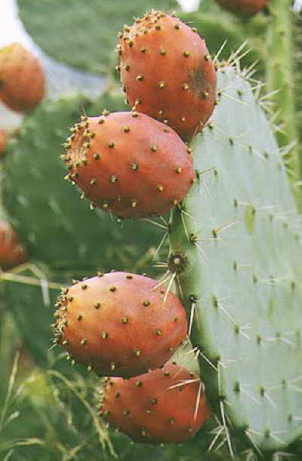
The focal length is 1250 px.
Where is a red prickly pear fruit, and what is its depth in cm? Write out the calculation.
Location: (119, 324)
Opposite edges: (57, 319), (186, 328)
Apparent size = √((186 - 57)² + (328 - 319)²) = 129 px
Physical size ≈ 7.2 cm
Depth = focal length · physical size / apparent size = 1250 · 7.2 / 129 = 69.8 cm
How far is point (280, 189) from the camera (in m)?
0.923
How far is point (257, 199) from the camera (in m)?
0.866
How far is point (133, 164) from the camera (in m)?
0.686
